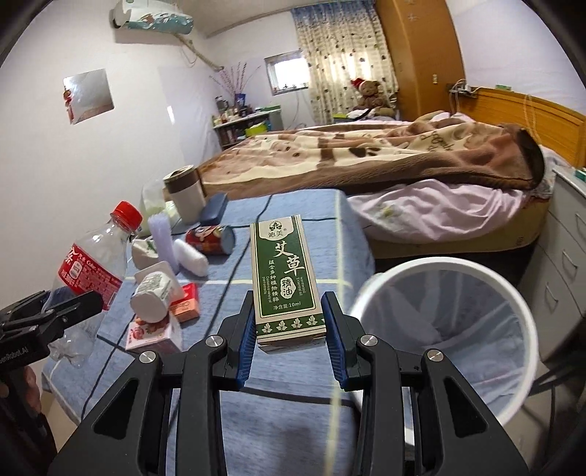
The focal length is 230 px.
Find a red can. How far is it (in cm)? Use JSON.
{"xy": [210, 240], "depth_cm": 36.4}
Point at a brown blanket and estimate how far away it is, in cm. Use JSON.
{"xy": [352, 157], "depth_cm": 84.9}
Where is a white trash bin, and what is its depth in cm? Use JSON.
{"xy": [454, 306], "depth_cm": 25.8}
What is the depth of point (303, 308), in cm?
9.2
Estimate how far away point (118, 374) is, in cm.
20.5
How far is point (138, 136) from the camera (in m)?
1.332
